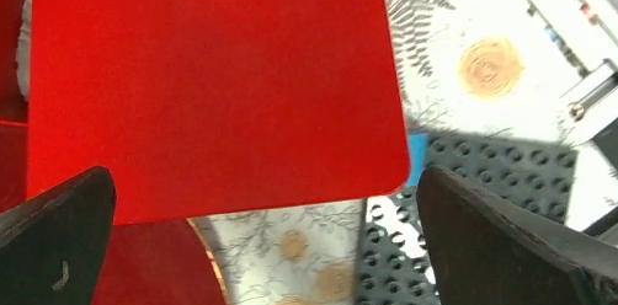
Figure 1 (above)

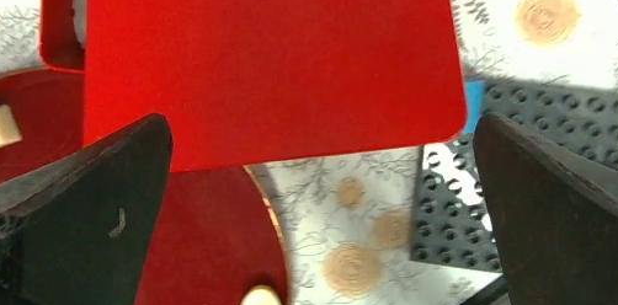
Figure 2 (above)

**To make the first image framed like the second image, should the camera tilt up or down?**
down

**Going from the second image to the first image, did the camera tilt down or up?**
up

